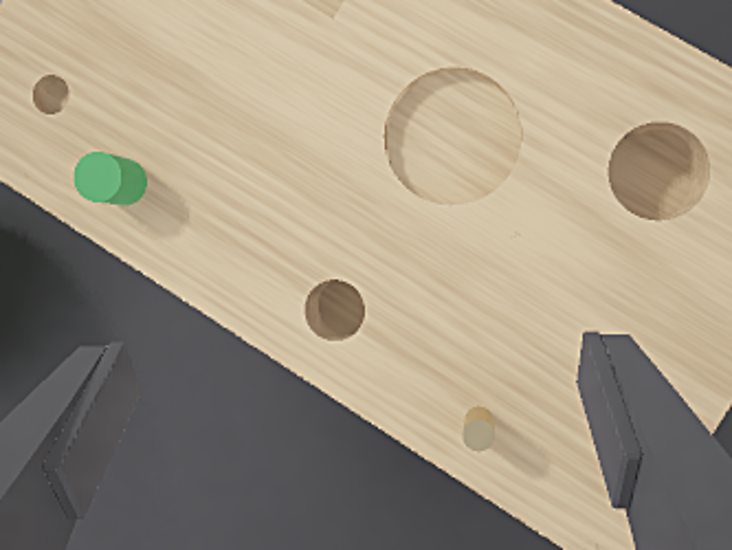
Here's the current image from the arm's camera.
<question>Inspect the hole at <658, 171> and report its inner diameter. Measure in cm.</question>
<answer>2.3</answer>
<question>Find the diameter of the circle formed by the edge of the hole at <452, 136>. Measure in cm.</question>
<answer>3.4</answer>
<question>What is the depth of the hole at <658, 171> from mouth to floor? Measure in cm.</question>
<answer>1.5</answer>
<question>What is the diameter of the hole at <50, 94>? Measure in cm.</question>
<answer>1.0</answer>
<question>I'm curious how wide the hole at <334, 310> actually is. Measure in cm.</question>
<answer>1.5</answer>
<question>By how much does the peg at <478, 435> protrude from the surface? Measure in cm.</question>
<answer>1.3</answer>
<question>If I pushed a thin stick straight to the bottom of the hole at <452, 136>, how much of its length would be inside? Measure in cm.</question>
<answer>0.4</answer>
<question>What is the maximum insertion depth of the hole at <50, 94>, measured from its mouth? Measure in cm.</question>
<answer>0.5</answer>
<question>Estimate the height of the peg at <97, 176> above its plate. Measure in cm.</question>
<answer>1.2</answer>
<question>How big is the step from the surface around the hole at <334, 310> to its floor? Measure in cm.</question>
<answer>1.4</answer>
